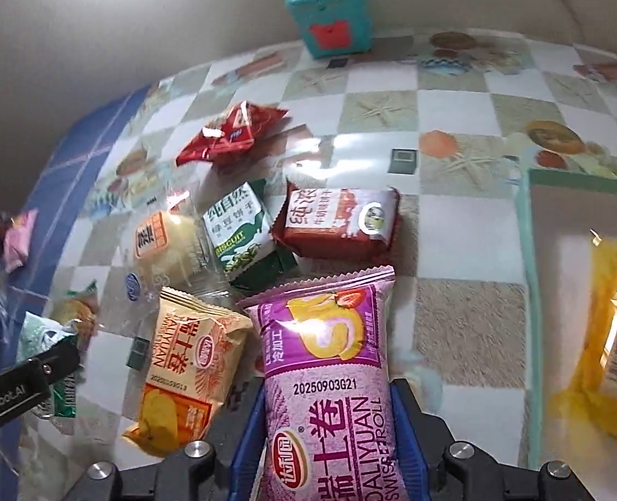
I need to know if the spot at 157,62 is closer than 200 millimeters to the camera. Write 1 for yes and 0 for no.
0
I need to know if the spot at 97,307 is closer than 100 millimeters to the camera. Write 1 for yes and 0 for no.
0
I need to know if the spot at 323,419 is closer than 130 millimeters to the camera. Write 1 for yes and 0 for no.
1
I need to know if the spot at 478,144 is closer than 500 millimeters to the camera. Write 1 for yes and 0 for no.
1
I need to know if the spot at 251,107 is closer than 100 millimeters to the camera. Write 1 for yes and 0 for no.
0
